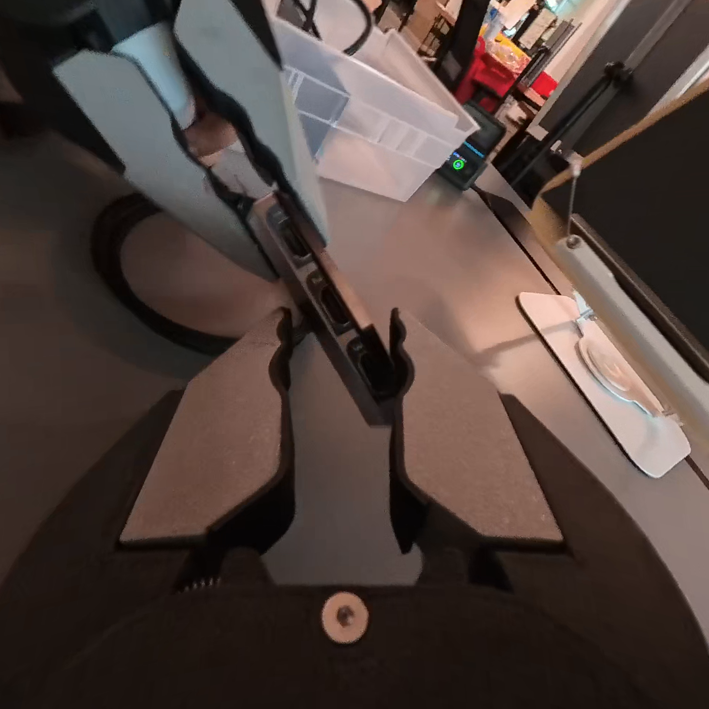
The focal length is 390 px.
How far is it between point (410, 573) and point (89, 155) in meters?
0.302

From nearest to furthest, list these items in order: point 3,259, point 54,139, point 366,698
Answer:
point 366,698
point 3,259
point 54,139

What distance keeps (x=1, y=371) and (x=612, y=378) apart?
51.4 centimetres

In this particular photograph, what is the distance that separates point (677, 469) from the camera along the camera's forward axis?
0.418 m

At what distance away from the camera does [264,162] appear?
14.8cm

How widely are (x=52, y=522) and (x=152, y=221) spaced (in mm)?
214

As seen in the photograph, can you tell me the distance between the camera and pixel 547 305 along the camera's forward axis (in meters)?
0.484

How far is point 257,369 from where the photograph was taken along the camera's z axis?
100 millimetres

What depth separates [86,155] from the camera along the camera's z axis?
235 millimetres

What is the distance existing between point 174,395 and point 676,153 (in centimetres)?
44.8

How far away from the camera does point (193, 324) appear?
0.678 feet

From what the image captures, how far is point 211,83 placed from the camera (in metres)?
0.137

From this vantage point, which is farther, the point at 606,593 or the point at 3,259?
the point at 3,259

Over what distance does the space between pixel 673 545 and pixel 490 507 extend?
14.83 inches

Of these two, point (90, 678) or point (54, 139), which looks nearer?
point (90, 678)

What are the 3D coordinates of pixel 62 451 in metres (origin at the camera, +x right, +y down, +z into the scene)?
(-0.110, 0.036, 0.145)

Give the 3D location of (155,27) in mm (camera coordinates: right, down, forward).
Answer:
(-78, -128, 149)

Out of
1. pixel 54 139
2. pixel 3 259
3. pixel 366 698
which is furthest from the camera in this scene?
pixel 54 139

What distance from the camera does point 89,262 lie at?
19.5 cm

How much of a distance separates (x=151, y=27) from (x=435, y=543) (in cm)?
20.2

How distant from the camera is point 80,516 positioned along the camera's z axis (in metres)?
0.065

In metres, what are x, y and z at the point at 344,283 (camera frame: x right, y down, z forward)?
(-0.004, -0.024, 0.132)
